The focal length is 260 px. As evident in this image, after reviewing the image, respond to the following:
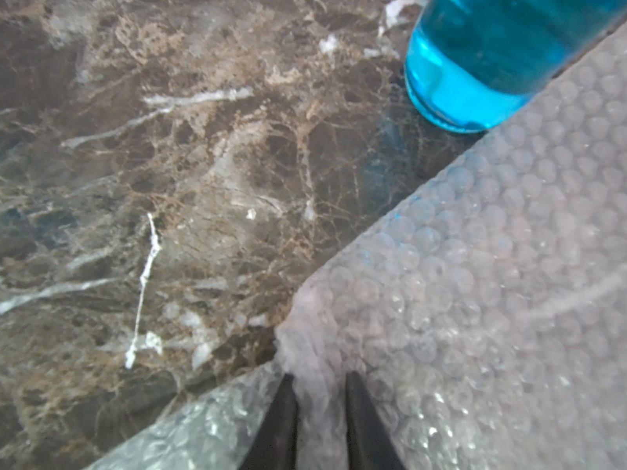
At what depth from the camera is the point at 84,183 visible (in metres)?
0.112

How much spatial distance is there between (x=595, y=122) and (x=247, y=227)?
15.6cm

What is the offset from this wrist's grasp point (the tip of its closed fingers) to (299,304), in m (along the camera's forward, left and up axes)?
(0.007, 0.009, 0.026)

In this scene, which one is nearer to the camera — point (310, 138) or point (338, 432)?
point (338, 432)

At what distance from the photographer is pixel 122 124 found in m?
0.115

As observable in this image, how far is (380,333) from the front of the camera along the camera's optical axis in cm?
9.9

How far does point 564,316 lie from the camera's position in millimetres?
103

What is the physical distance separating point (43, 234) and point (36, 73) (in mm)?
68

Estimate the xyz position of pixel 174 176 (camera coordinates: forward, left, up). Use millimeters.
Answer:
(112, 58, 23)

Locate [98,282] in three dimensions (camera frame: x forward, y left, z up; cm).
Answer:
(10.6, 8.4, -1.7)

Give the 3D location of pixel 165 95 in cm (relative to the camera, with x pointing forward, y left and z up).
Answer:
(11.7, 6.5, 5.7)

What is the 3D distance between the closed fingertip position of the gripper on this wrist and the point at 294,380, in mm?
11

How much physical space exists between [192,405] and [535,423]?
0.129 m

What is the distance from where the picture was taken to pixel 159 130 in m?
0.115

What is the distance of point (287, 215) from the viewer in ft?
0.359

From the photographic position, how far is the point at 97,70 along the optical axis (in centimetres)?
11.9

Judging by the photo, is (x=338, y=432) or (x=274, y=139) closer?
(x=338, y=432)

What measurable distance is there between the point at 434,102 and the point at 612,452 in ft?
0.464

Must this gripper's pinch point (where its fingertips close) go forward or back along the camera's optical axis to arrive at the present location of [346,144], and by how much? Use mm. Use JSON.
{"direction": "forward", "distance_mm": 19}

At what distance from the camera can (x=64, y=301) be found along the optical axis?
105 mm

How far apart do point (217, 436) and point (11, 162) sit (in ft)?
0.438

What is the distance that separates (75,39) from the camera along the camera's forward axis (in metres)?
0.121

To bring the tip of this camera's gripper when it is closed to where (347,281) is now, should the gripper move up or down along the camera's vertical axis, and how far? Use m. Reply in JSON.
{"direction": "up", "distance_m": 0.034}

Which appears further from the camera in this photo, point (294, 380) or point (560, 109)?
point (560, 109)

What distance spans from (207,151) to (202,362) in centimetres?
7.9
